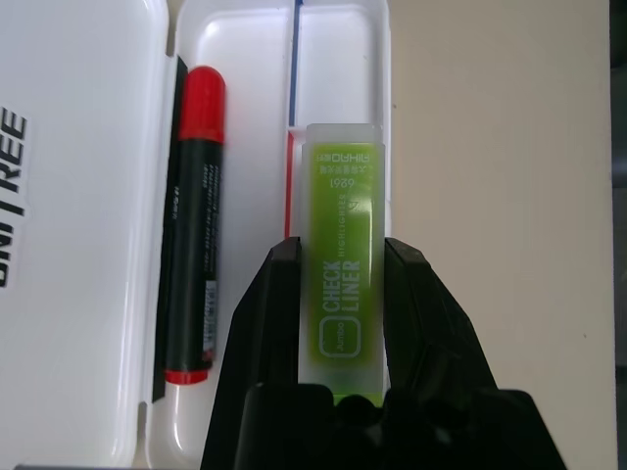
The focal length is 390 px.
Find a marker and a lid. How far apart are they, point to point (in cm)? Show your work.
Marker: pixel (190, 354), depth ≈ 14.2 cm
Lid: pixel (83, 63), depth ≈ 13.5 cm
Difference across the image ≈ 11.1 cm
Depth difference = 14.2 − 13.5 = 0.7 cm
Total distance = √(difference across the image² + depth difference²) = √(11.1² + 0.7²) = 11.1 cm
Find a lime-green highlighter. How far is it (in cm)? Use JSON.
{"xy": [343, 217], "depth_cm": 11.0}
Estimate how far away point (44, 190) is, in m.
0.125
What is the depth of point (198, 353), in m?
0.143
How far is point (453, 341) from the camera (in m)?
0.079
